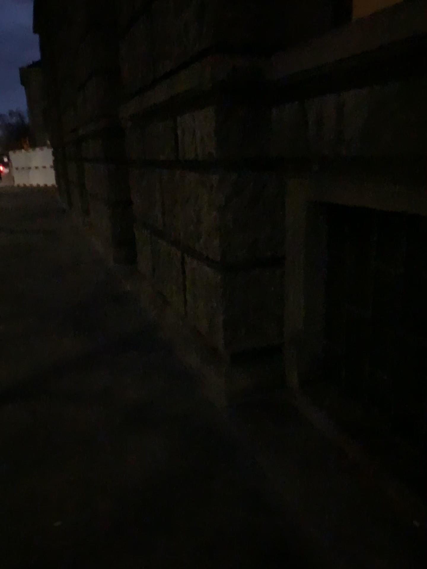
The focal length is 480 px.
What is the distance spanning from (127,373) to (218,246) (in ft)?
3.77

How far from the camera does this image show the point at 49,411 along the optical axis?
8.61 ft

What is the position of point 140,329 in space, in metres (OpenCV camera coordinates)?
(-0.57, 0.40, 3.76)

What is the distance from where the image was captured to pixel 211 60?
2.29 meters

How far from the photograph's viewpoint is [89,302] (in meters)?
4.47

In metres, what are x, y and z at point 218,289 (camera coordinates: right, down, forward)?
(0.03, 0.06, 2.45)

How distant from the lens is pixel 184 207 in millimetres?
2861

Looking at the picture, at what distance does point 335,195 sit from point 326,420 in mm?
1061

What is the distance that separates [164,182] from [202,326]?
105cm

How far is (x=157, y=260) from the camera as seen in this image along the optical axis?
3758 mm

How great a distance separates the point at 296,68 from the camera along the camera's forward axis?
197 cm

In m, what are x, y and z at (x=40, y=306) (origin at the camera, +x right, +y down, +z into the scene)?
(-1.60, 0.26, 4.41)

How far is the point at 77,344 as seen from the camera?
3516 mm

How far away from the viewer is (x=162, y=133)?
10.5 ft

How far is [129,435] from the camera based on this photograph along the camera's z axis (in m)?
2.36
